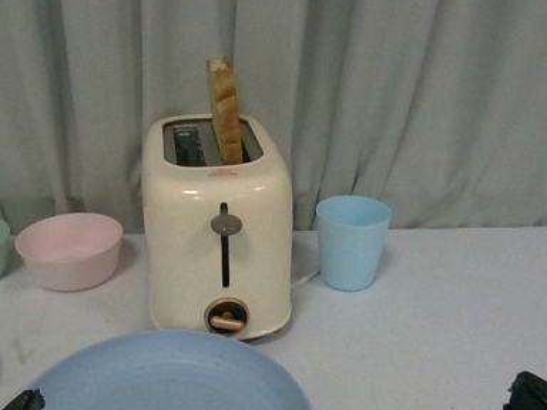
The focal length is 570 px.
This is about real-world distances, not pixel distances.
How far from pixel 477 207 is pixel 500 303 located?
0.17 meters

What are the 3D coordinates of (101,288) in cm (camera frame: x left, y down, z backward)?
(18.7, 9.1, -59.9)

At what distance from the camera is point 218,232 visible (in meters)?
0.44

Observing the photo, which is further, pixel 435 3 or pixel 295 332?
pixel 435 3

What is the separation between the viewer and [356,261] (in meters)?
0.60

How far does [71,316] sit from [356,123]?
37.6cm

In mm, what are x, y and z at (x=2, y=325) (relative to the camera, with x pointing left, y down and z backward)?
(270, 119, -530)

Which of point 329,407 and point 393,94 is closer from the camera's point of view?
point 329,407

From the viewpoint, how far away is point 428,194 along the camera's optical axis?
0.72 m

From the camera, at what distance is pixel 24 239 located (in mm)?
610

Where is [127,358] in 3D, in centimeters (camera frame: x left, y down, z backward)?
(12.6, 13.2, -47.1)

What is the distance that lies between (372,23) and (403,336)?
12.40 inches

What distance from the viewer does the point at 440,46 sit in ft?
2.09

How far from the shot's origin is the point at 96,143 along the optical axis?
63.5cm

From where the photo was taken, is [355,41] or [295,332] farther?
[355,41]

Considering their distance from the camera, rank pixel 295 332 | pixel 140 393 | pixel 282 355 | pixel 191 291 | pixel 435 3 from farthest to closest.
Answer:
pixel 435 3
pixel 295 332
pixel 282 355
pixel 191 291
pixel 140 393

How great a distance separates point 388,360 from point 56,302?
1.110 feet

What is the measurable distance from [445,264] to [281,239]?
26.7cm

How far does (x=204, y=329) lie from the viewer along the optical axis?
49.5 centimetres

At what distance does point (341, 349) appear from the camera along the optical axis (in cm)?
52.4

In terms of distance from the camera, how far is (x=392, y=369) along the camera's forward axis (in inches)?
19.70

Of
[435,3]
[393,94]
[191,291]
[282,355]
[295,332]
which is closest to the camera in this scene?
[191,291]

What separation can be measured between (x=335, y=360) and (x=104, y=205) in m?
0.34
